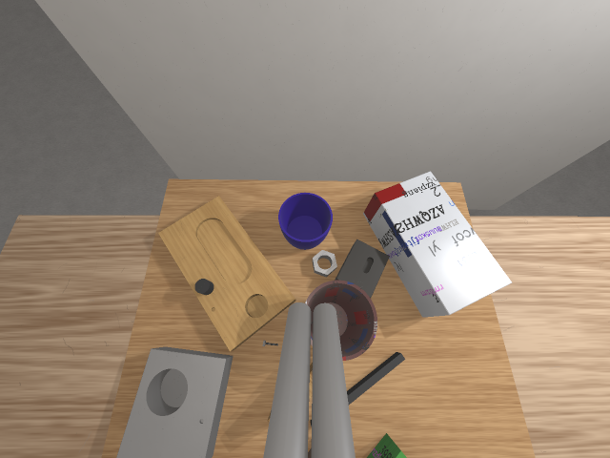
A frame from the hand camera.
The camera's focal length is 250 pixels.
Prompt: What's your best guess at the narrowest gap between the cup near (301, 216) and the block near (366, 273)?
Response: 4 centimeters

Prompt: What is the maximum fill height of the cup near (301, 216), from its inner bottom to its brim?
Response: 6 centimeters

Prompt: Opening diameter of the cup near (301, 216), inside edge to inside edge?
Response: 7 centimeters

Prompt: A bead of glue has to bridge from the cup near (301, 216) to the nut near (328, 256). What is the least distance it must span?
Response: 1 centimeter

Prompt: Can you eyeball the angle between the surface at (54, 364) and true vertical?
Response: 90°

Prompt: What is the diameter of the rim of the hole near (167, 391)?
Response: 4 centimeters

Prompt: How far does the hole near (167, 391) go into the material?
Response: 3 centimeters

